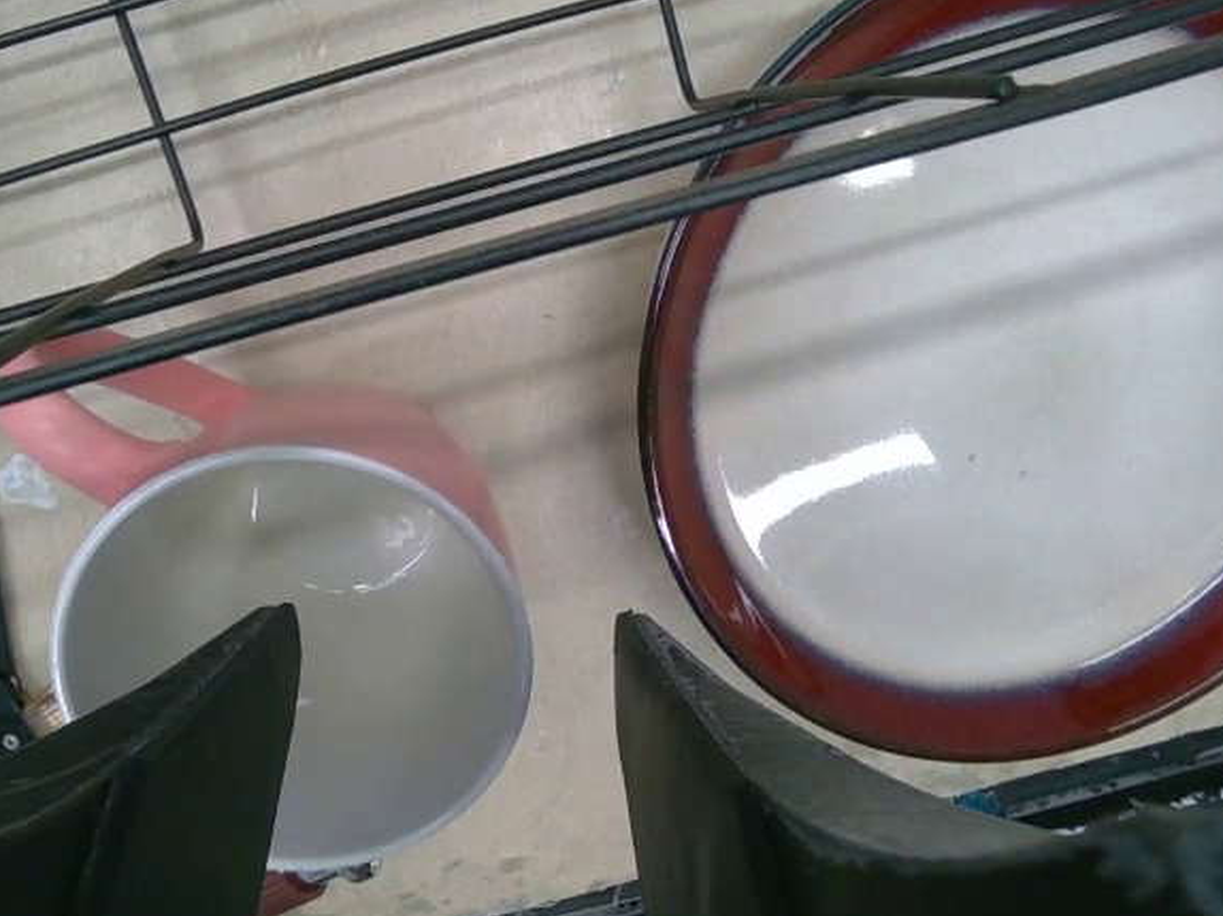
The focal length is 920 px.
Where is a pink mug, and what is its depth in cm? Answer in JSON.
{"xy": [316, 508], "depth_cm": 24.1}
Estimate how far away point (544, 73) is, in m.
0.229
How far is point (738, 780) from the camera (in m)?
0.080
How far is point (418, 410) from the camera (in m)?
0.237
